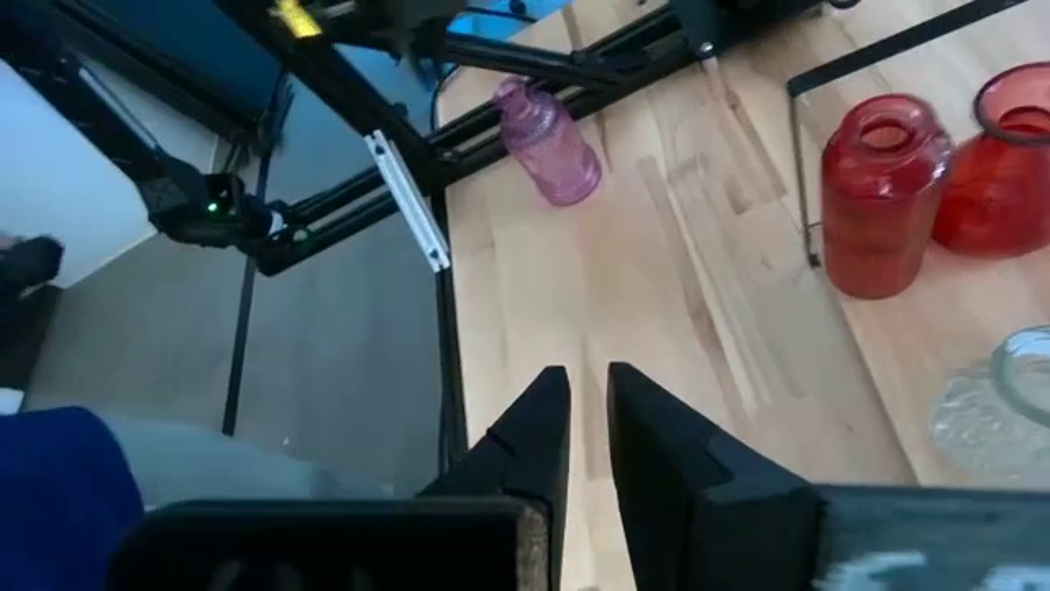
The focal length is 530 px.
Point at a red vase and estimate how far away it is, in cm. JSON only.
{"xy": [888, 153], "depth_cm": 22.6}
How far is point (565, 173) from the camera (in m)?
0.483
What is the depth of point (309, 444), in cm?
174.1
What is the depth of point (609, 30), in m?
0.591
